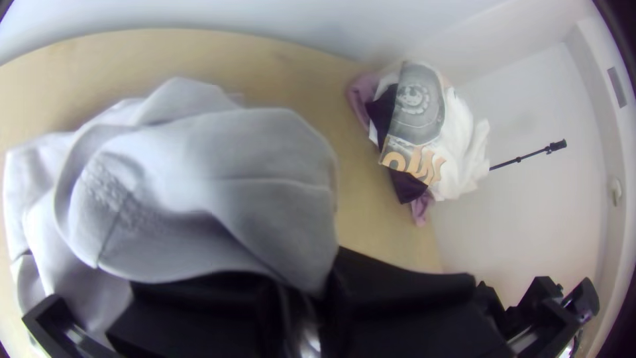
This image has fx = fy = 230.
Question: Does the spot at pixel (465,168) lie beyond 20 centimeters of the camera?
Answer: yes

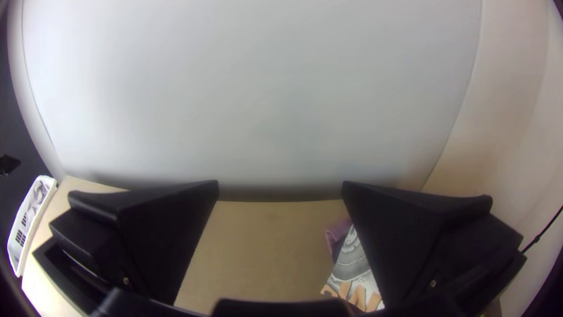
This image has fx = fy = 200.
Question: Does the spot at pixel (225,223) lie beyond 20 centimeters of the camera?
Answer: yes

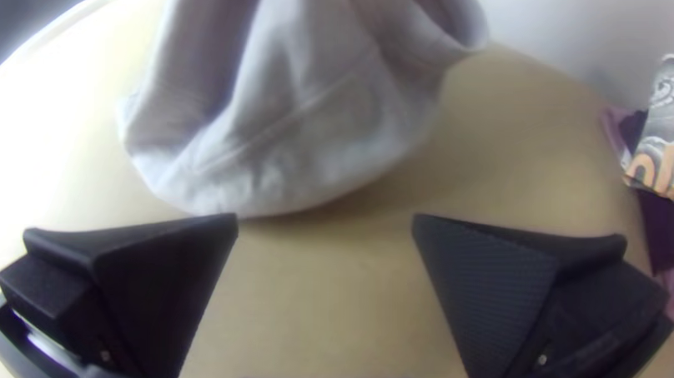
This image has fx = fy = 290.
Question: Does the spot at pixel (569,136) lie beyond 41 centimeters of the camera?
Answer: no

